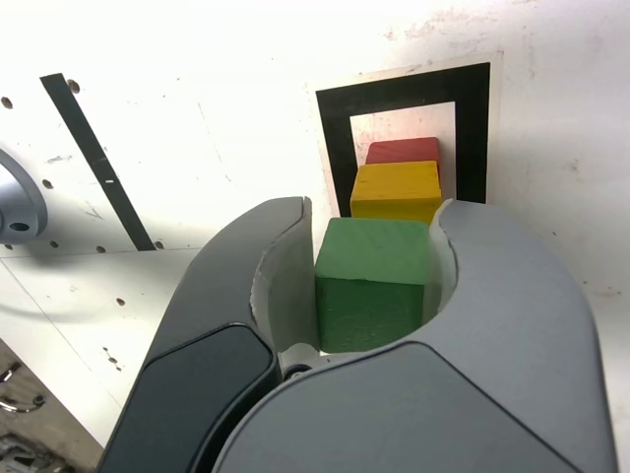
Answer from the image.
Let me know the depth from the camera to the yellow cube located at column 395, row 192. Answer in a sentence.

The camera is 17.7 centimeters from the yellow cube located at column 395, row 192.

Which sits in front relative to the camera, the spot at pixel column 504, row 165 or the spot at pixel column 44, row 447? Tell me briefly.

The spot at pixel column 504, row 165 sits closer.

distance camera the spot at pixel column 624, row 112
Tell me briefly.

That's 20.4 centimeters.

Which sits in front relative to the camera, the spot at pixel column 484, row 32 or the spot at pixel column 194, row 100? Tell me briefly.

The spot at pixel column 484, row 32 is closest.

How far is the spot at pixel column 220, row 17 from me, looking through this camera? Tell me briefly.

21.8 centimeters or so.

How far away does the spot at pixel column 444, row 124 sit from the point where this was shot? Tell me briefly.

Roughly 22.7 centimeters from the viewpoint.

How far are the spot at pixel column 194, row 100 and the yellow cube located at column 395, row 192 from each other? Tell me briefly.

They're about 15.3 centimeters apart.

